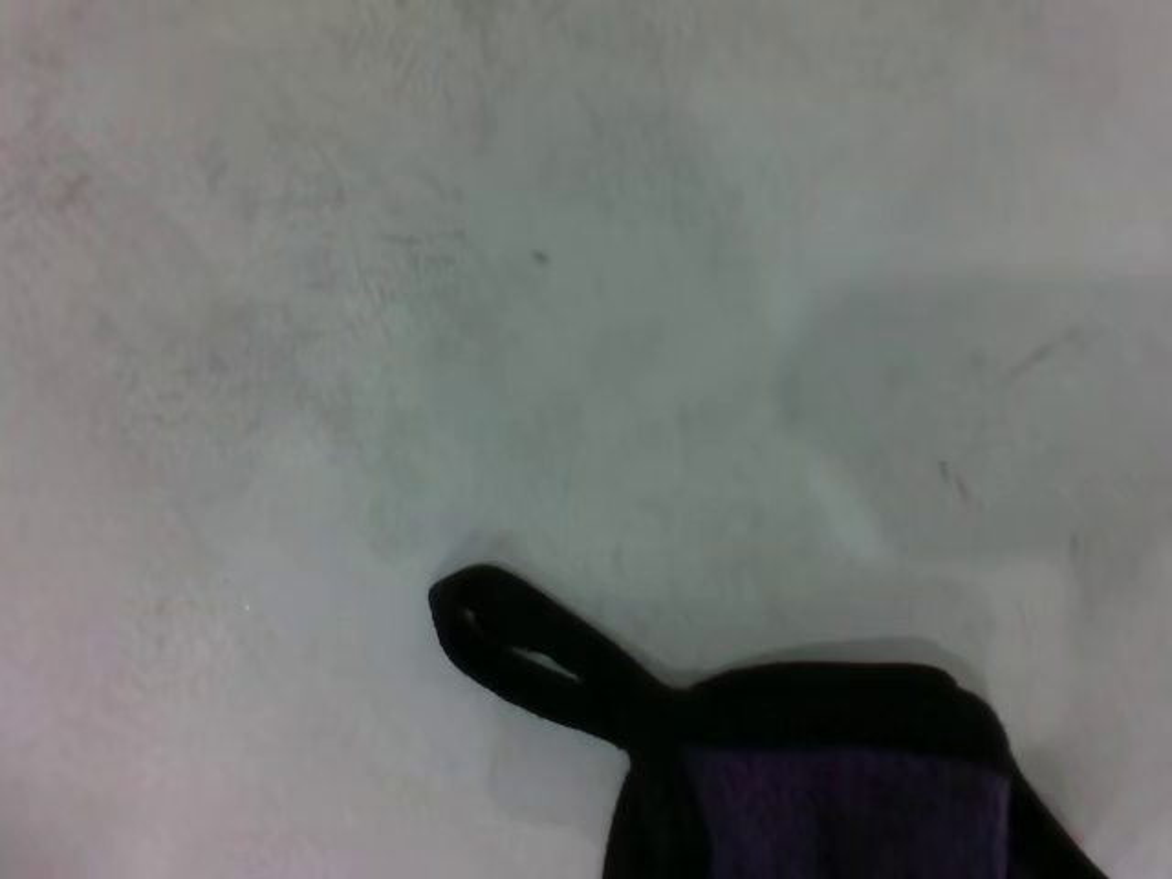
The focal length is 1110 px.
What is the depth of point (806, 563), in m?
0.20
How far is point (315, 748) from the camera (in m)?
0.19
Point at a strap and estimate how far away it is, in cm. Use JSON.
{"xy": [506, 636], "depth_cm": 19.4}
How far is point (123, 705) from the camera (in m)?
0.19
